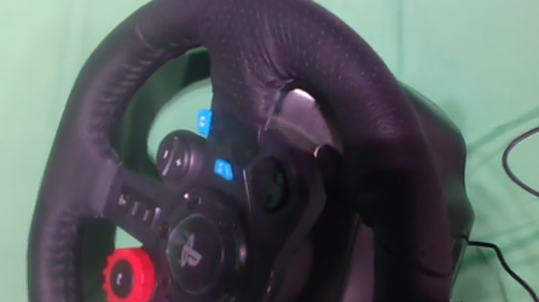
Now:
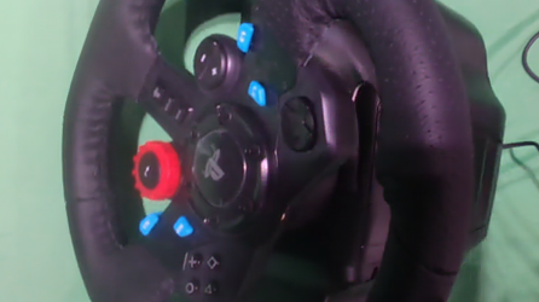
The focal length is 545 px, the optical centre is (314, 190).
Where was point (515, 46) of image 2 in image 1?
[497, 145]
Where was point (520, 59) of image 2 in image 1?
[500, 159]
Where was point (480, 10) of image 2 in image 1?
[467, 106]
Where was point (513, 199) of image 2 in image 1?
[473, 293]
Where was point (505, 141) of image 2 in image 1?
[470, 239]
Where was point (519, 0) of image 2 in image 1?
[507, 102]
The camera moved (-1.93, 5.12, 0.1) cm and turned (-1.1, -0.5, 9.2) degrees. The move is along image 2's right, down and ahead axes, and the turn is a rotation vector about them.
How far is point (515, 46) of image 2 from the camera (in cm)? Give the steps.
In image 1: (497, 145)
Lens distortion: small
Without the rotation = (497, 145) rotated by (1.1, 0.5, -9.2) degrees = (492, 105)
Shift in y = 105 − 46 = 59 px
Pixels from centre = 105 − 190 = -85 px
Depth = (focal length × move down − pixels from centre × move ahead) / shift = (545 × 5.12 − (-85) × 0.1) / 59 = (2790.4 − (-8.5)) / 59 = 2798.9 / 59 = 47.4 cm
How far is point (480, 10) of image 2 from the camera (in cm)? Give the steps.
In image 1: (467, 106)
Lens distortion: small
Without the rotation = (467, 106) rotated by (1.1, 0.5, -9.2) degrees = (456, 71)
Shift in y = 71 − 10 = 61 px
Pixels from centre = 71 − 190 = -119 px
Depth = (focal length × move down − pixels from centre × move ahead) / shift = (545 × 5.12 − (-119) × 0.1) / 61 = (2790.4 − (-11.9)) / 61 = 2802.3 / 61 = 45.9 cm
